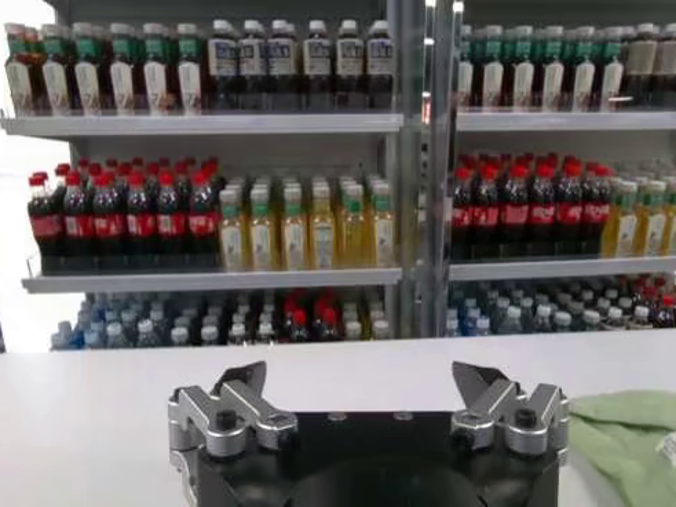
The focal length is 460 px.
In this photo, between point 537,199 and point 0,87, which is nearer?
point 537,199

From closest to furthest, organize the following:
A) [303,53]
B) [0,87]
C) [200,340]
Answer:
[303,53]
[200,340]
[0,87]

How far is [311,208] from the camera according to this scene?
111.0cm

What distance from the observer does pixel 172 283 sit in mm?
1065

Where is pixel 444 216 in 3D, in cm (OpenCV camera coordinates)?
(22.5, -7.7, 97.1)

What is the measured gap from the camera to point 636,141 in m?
1.473

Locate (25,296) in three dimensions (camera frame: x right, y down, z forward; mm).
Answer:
(-1211, 168, 1729)

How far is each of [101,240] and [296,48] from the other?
0.629m

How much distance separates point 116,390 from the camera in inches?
18.41

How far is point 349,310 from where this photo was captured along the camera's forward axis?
4.073 feet

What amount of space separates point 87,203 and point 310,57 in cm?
60.8

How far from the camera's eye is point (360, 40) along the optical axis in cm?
102.7

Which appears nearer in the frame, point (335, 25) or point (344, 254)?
point (344, 254)

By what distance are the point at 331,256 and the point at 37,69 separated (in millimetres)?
772

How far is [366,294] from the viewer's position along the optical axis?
1352 millimetres

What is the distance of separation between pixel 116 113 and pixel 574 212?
111.6 centimetres

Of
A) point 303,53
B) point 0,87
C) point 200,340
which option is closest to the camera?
point 303,53

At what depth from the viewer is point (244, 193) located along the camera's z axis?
3.700 ft

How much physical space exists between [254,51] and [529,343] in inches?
32.56

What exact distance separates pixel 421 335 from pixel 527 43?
2.380 feet

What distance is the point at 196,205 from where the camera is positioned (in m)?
1.052

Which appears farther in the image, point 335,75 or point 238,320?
point 238,320

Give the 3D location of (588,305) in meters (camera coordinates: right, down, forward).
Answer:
(0.704, 0.145, 1.276)
